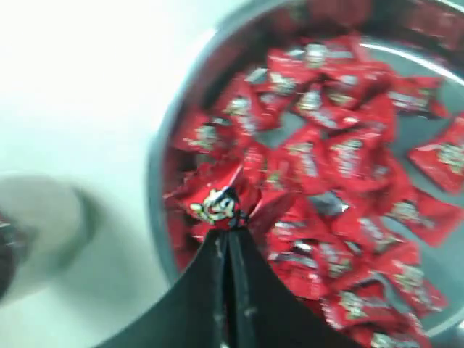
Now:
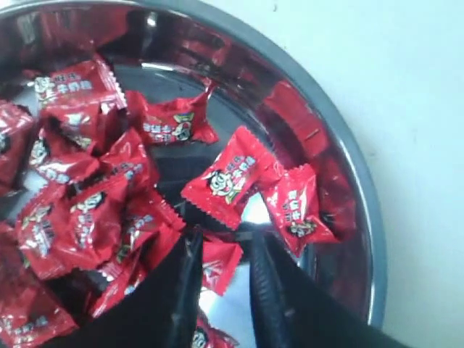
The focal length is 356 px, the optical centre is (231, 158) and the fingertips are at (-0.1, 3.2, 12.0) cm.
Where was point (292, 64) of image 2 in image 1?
out of view
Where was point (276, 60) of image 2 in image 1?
out of view
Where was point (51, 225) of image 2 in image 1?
[316, 156]
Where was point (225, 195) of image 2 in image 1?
[452, 164]
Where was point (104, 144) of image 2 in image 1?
[360, 103]
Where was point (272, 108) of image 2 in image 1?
out of view
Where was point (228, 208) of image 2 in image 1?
[451, 175]
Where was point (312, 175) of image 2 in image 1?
out of view
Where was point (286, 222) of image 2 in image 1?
out of view
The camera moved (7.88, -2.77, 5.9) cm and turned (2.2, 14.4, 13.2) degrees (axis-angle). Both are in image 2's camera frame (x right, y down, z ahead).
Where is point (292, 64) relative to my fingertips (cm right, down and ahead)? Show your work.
Same point in image 1: out of view, so can't triangulate
Estimated depth ~ 15.4 cm
Right of the camera = (x - centre x) * depth / focal length = (292 - 231) * 15.4 / 356 = 2.6 cm
Down from the camera = (y - centre y) * depth / focal length = (64 - 158) * 15.4 / 356 = -4.1 cm
Offset = (right, down, depth) - fingertips = (2.6, -4.1, 15.4) - (-0.1, 3.2, 12.0) = (2.7, -7.3, 3.4) cm
Between the fingers? no
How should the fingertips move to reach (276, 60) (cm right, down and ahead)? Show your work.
Same point in image 1: out of view, so can't triangulate
Estimated depth ~ 15.3 cm
Right of the camera = (x - centre x) * depth / focal length = (276 - 231) * 15.3 / 356 = 1.9 cm
Down from the camera = (y - centre y) * depth / focal length = (60 - 158) * 15.3 / 356 = -4.2 cm
Offset = (right, down, depth) - fingertips = (1.9, -4.2, 15.3) - (-0.1, 3.2, 12.0) = (2.0, -7.4, 3.3) cm
Between the fingers? no
